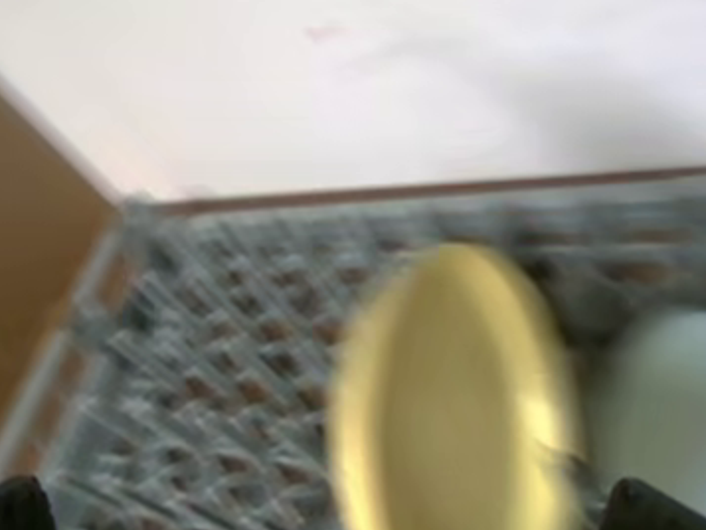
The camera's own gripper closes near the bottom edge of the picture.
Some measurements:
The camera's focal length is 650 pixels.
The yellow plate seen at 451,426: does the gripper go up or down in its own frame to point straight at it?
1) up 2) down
2
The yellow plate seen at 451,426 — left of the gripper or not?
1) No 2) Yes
1
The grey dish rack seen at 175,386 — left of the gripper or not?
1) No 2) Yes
2
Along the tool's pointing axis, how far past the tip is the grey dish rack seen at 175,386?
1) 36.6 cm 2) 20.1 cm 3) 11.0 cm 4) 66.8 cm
1
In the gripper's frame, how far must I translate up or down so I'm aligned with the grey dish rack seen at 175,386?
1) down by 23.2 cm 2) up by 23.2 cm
1
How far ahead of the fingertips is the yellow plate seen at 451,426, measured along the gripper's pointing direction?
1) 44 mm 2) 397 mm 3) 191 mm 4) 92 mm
3
